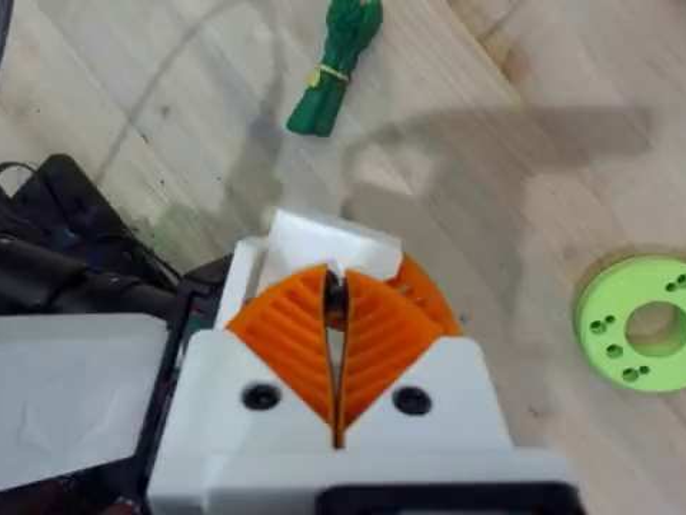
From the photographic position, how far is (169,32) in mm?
380

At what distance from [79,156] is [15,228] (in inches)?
3.52

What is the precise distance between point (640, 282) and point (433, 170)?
149 millimetres

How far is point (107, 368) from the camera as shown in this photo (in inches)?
7.17

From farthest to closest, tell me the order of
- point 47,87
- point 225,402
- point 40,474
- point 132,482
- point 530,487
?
point 47,87 → point 132,482 → point 40,474 → point 225,402 → point 530,487

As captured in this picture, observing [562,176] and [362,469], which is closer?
[362,469]

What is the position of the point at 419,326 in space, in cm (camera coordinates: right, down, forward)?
(2.1, 1.9, 14.3)

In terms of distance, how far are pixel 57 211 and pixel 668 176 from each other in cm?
44.8

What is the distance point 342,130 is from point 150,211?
0.168 metres

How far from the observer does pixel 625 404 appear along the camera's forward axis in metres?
0.375

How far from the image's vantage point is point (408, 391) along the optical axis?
0.392 feet

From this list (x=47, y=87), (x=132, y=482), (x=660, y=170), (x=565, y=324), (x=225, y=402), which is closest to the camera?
(x=225, y=402)

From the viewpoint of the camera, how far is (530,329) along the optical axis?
1.234ft

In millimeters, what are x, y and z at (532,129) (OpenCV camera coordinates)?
(124, -84, 348)

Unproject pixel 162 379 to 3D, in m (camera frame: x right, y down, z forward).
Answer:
(-0.070, 0.047, 0.199)

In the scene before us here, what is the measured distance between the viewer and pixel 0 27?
26.0 centimetres

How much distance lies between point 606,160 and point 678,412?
0.593 ft

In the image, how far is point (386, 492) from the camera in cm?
9.0

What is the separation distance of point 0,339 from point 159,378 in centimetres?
6.0

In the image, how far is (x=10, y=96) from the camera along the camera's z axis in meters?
0.415

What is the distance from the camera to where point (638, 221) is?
1.142 ft

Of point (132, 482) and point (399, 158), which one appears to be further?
point (399, 158)

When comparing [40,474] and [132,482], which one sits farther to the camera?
[132,482]
